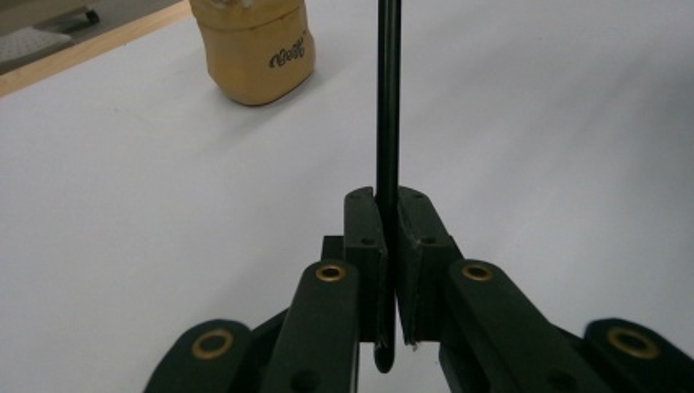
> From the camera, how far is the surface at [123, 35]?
0.399 m.
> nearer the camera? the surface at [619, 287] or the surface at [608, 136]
The surface at [619, 287].
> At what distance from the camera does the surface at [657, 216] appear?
0.190 m.
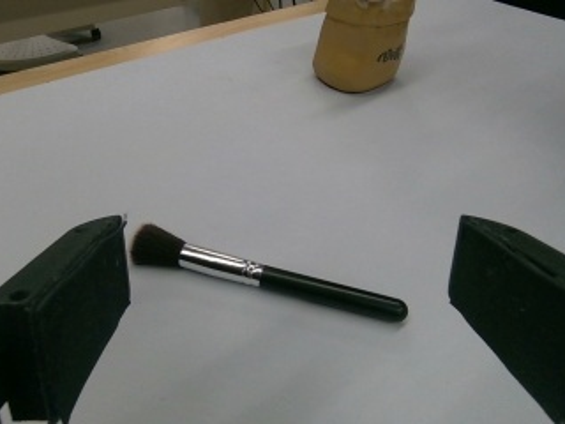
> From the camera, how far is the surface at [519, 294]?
0.080 m.
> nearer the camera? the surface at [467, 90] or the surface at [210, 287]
The surface at [210, 287].
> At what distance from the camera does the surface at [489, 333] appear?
0.089 m.
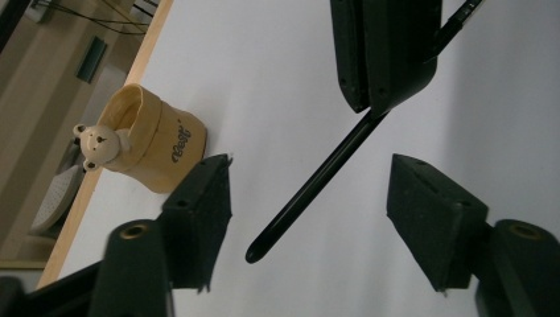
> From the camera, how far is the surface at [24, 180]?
1.130 m.
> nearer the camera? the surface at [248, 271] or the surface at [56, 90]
The surface at [248, 271].
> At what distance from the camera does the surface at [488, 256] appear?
0.064 m.
